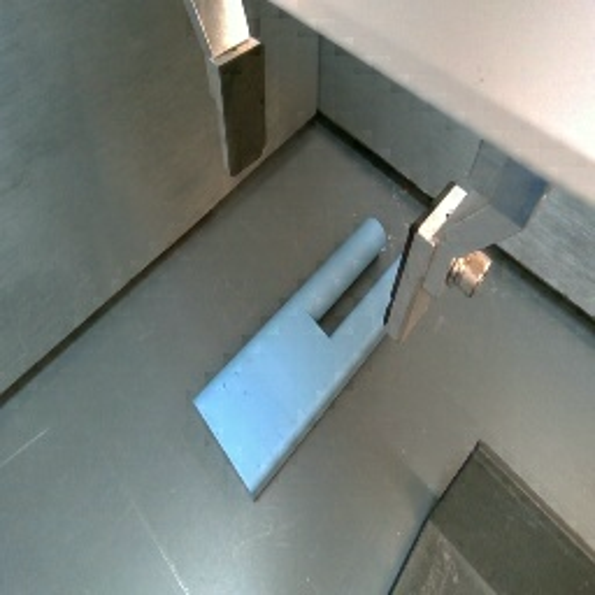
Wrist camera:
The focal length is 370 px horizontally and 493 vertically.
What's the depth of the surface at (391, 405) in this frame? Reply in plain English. From where the picture was taken, the surface at (391, 405) is about 21.7 cm away.
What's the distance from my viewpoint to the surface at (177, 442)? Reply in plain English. From the lens, the surface at (177, 442) is about 20.7 cm away.
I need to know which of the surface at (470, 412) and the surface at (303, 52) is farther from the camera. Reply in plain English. Depth comparison of the surface at (470, 412) and the surface at (303, 52): the farther is the surface at (303, 52).
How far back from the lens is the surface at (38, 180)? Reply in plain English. The range from the camera to the surface at (38, 180) is 21.2 cm.
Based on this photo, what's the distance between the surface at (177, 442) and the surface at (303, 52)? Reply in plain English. The distance separating the surface at (177, 442) and the surface at (303, 52) is roughly 25.1 cm.
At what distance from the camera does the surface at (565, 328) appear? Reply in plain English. Seen from the camera, the surface at (565, 328) lies at a depth of 24.0 cm.
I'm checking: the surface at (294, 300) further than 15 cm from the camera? yes
